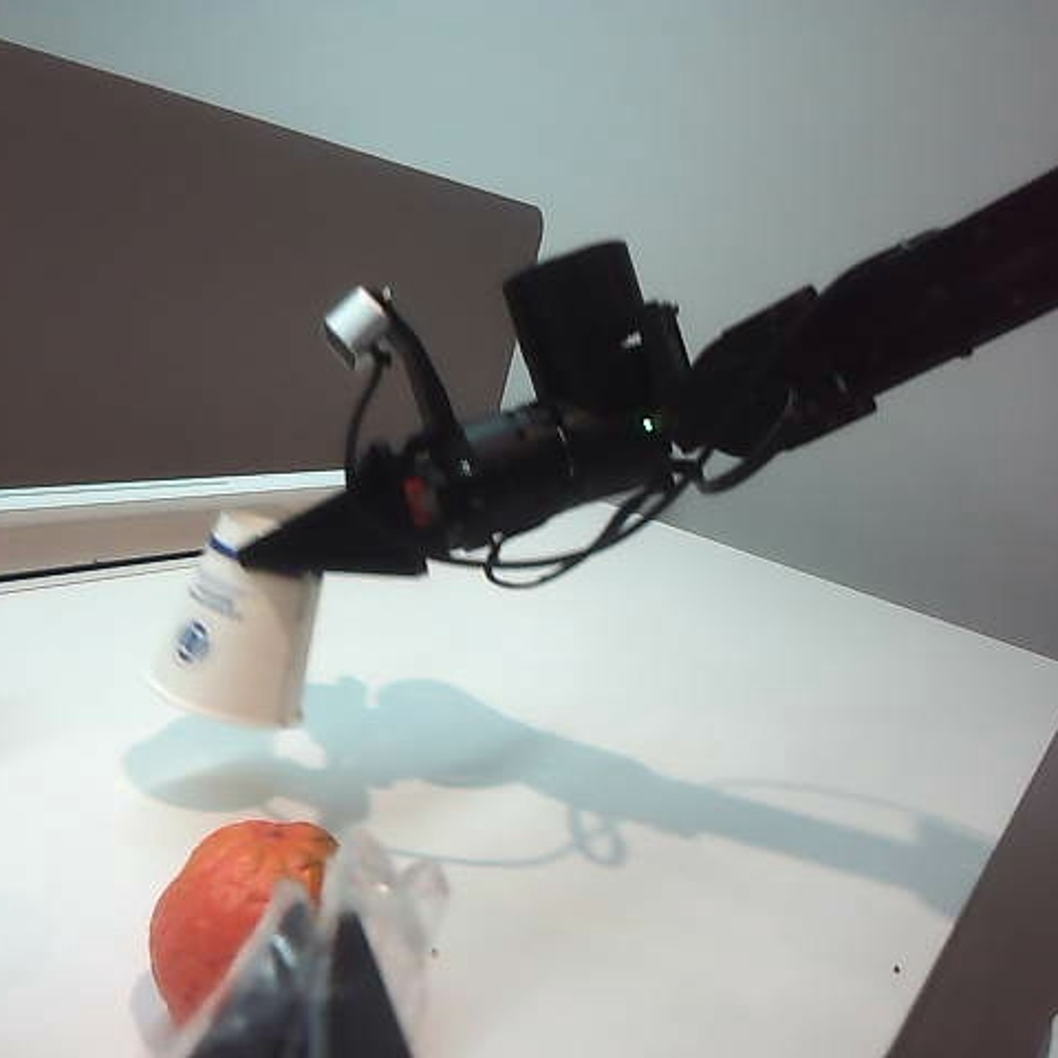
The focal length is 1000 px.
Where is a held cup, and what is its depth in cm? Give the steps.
Pixel: (243, 638)
Edges: (224, 719), (254, 512)
Size in the image = sqrt((254 - 224)**2 + (719 - 512)**2) = 209 px
True size ~ 9.5 cm
Distance from the camera = focal length * true size / size in the image = 1000 * 9.5 / 209 = 45.5 cm
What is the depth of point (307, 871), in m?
0.329
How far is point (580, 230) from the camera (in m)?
1.483
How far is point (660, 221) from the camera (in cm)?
141.5
